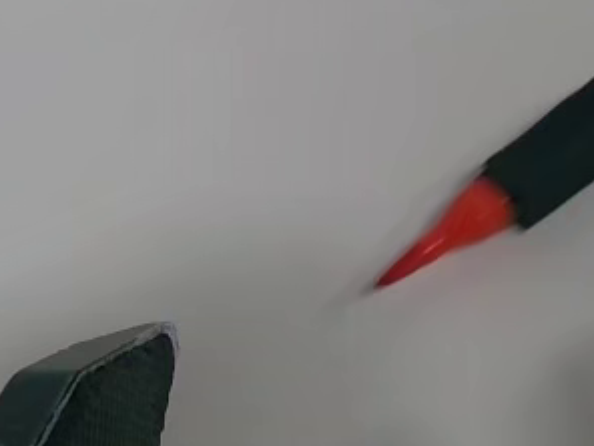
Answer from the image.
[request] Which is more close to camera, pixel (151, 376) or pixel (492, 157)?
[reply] That's pixel (151, 376).
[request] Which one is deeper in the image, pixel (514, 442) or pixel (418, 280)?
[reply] Farther: pixel (418, 280)
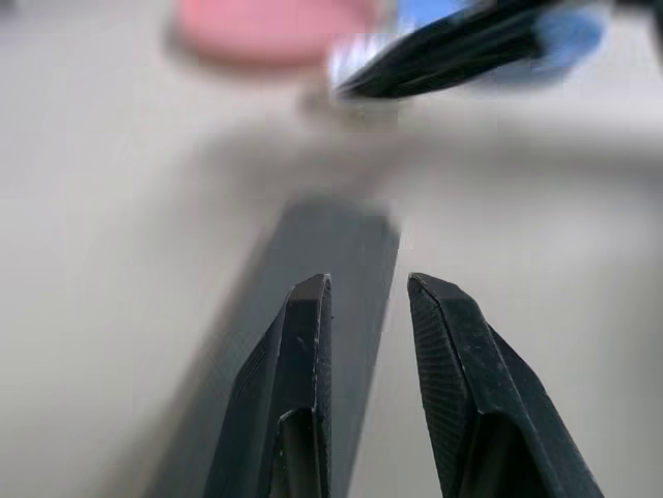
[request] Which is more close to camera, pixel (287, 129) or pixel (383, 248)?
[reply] That's pixel (383, 248).
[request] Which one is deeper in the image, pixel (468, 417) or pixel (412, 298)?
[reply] Farther: pixel (412, 298)
